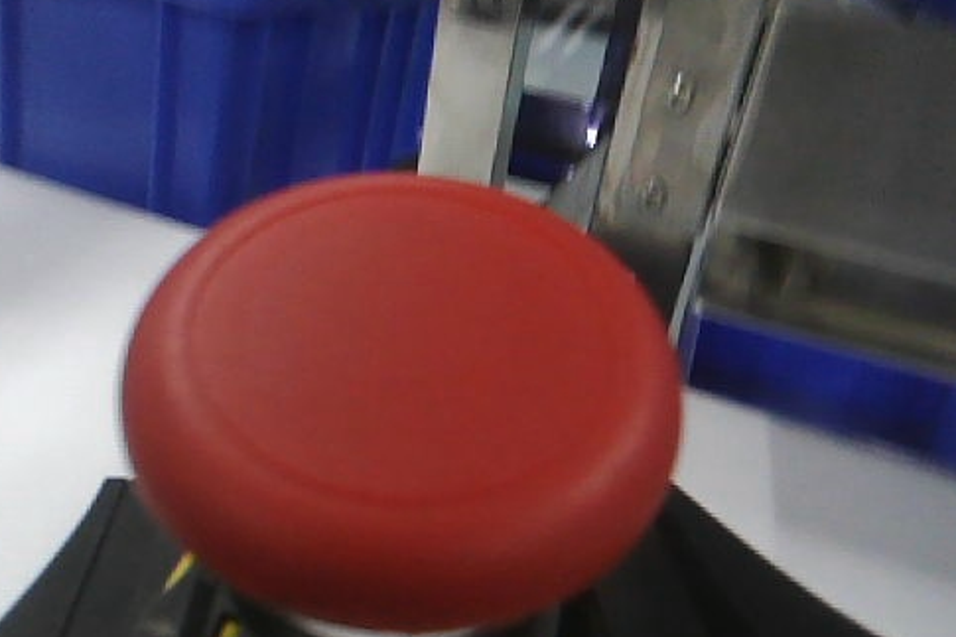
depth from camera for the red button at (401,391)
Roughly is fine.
7 centimeters
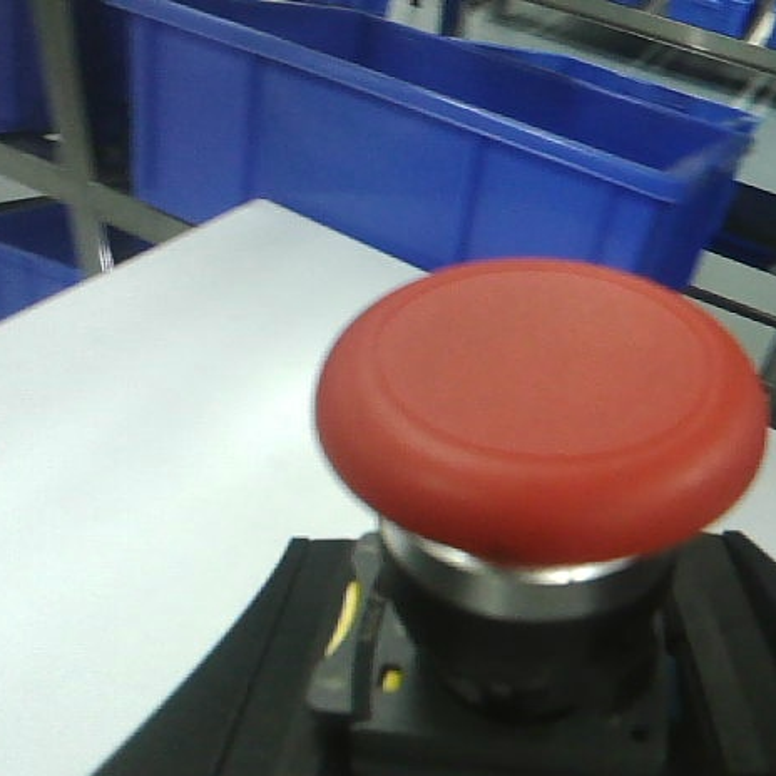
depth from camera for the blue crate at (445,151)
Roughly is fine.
57 centimeters
